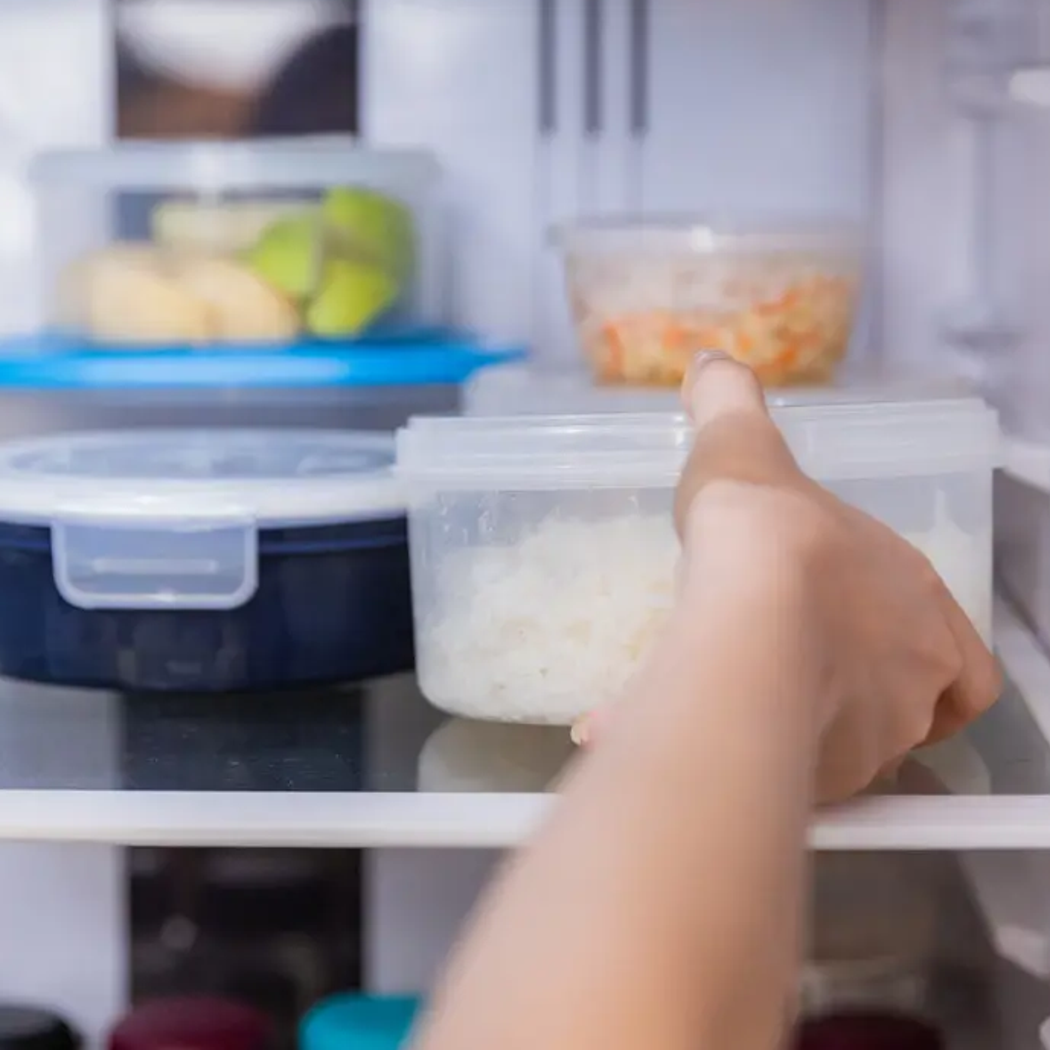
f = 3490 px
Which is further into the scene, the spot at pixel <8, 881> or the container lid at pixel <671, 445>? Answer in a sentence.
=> I'd go with the spot at pixel <8, 881>.
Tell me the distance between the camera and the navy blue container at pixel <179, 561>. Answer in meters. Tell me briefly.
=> Around 0.943 metres.
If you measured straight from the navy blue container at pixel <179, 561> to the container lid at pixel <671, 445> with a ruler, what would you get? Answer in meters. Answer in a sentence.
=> They're about 0.145 metres apart.
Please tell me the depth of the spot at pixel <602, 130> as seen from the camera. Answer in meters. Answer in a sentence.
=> It's about 1.176 metres away.
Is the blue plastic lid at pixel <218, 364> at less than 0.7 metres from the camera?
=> No
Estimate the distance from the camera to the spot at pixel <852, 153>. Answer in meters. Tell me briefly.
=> Roughly 1.174 metres from the viewpoint.
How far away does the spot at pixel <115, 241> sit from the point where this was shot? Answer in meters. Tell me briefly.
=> About 1.112 metres.
